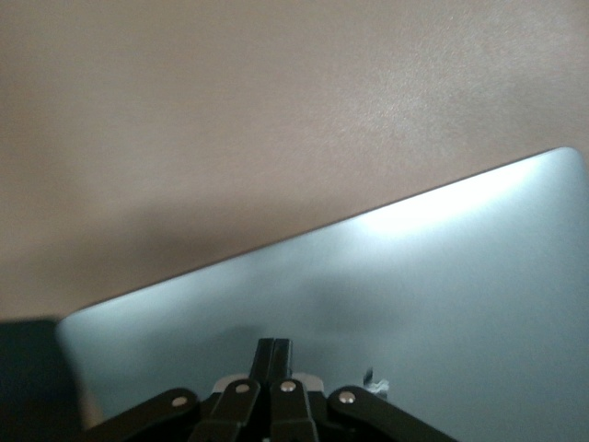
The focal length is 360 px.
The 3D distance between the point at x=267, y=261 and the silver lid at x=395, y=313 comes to 3 inches.
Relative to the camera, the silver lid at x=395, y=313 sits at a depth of 8 inches.
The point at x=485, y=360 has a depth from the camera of 8 inches.
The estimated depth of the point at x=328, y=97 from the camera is 8 inches.
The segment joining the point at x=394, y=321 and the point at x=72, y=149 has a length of 8 inches.
